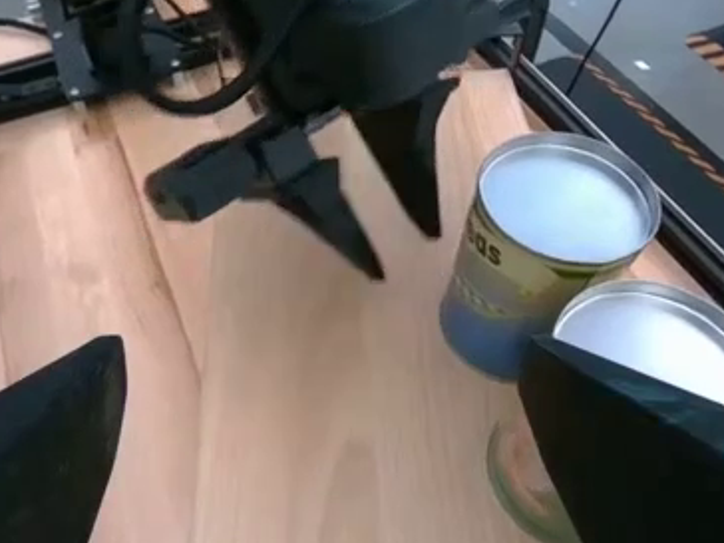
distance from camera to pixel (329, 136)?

~42.0 centimetres

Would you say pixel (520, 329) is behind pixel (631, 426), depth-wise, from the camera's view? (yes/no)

yes

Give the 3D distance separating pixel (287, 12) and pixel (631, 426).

~22.0 centimetres

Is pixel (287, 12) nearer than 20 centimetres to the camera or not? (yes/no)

no

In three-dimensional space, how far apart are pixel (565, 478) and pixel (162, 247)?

~48.1 centimetres

